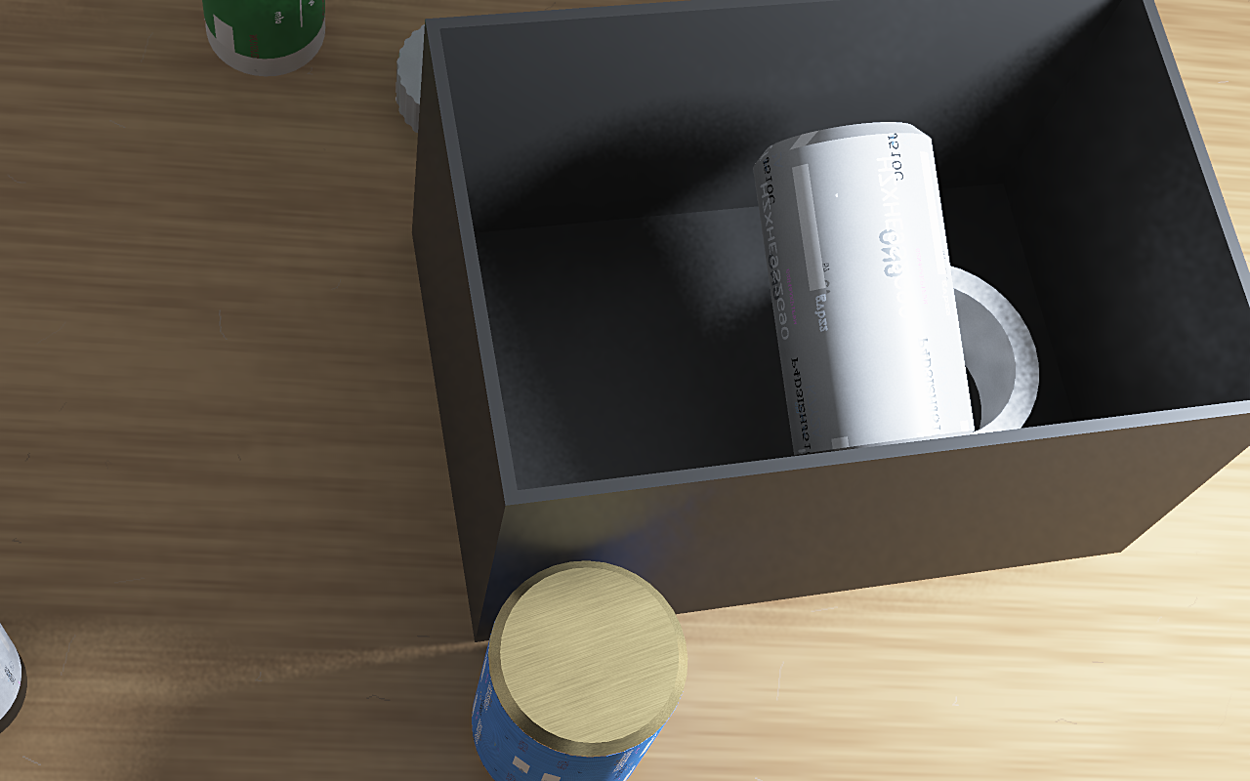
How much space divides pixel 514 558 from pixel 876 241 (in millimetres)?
189

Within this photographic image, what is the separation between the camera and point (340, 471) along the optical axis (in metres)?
0.79

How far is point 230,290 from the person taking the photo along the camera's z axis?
32.13 inches

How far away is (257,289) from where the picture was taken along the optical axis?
81.8 cm

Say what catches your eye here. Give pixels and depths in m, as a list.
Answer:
- can (577,676): 0.653 m

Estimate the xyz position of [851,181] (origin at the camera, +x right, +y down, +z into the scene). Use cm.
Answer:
(8.9, -8.3, 70.6)

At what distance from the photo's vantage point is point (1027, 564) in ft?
2.67

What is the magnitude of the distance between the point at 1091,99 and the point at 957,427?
18.1cm

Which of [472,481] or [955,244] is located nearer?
[472,481]

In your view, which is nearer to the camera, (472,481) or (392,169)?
(472,481)

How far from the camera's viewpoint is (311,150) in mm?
851

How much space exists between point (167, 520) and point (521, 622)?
0.641 feet

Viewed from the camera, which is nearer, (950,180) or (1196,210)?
(1196,210)

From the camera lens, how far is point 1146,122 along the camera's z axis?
0.75 meters

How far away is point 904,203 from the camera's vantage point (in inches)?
27.95

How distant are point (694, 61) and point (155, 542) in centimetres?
30.5

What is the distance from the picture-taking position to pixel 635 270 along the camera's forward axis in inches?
33.29

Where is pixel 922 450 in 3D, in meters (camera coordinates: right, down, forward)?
(0.106, 0.022, 0.642)
